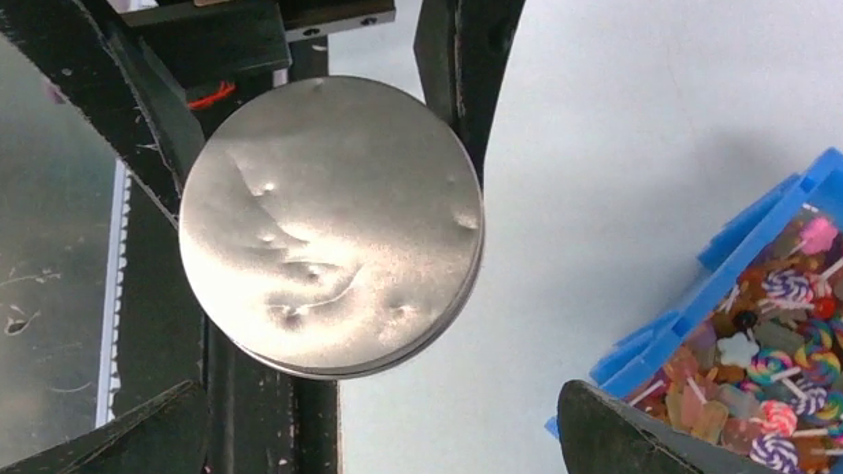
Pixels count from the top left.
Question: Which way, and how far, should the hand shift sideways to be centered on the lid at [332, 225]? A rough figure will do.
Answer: left 13 mm

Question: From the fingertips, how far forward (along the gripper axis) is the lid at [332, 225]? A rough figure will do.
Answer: 37 mm

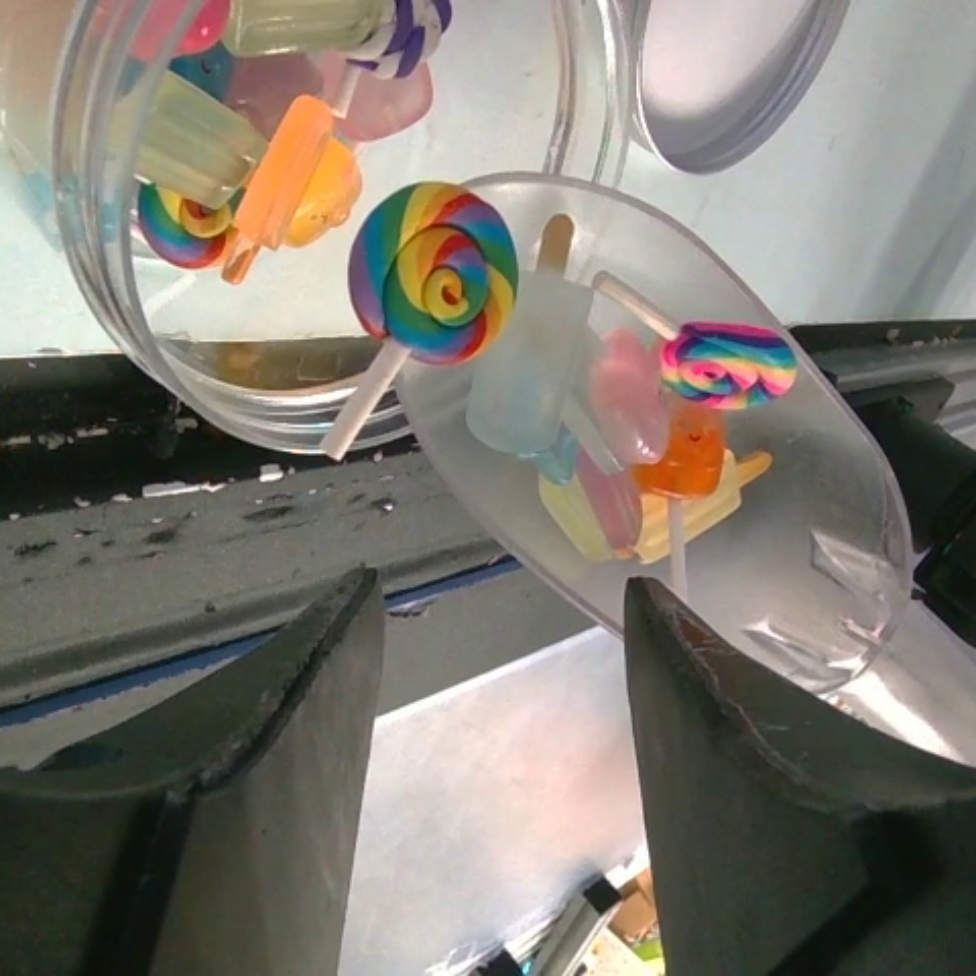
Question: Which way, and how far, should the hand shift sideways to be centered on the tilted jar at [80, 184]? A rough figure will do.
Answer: left 47 mm

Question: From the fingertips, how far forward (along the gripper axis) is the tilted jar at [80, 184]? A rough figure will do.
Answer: 9 mm

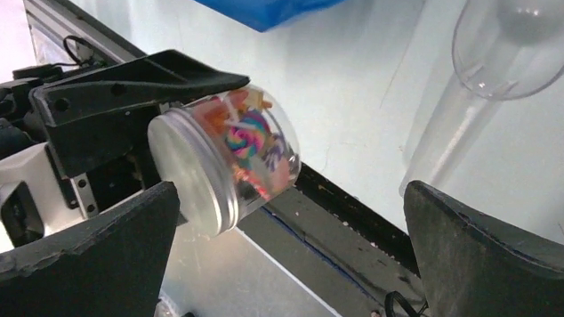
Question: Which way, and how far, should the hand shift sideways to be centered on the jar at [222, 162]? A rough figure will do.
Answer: left 37 mm

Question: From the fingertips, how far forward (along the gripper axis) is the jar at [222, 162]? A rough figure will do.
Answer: 43 mm

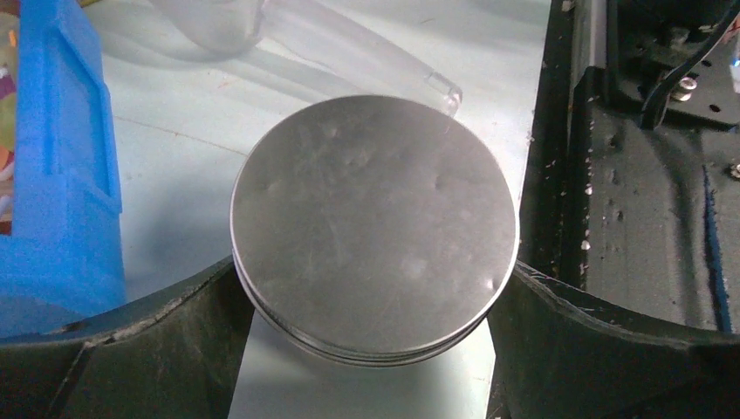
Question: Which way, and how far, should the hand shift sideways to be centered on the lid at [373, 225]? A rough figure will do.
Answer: right 3 mm

